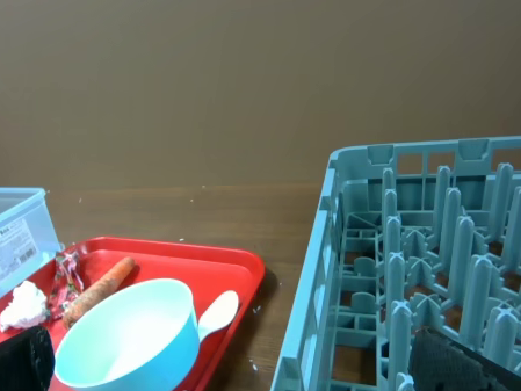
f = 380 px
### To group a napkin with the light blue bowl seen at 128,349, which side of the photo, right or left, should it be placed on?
left

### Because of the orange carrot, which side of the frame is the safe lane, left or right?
right

